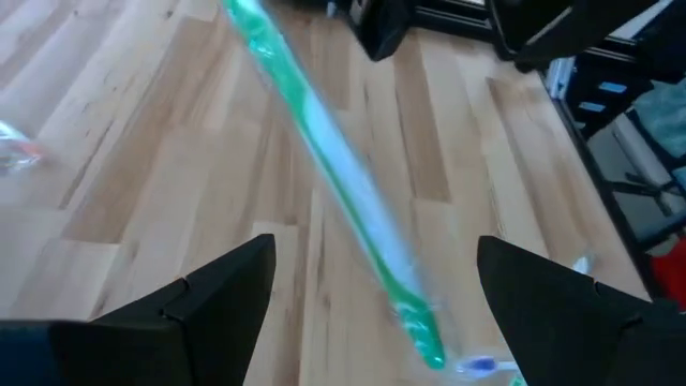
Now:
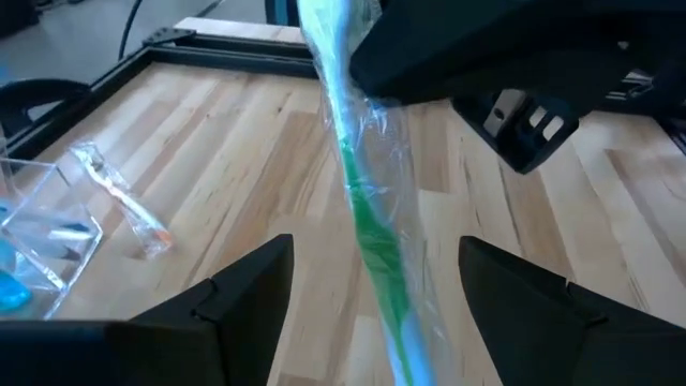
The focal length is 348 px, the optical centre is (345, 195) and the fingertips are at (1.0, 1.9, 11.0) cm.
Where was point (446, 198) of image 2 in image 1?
[345, 115]
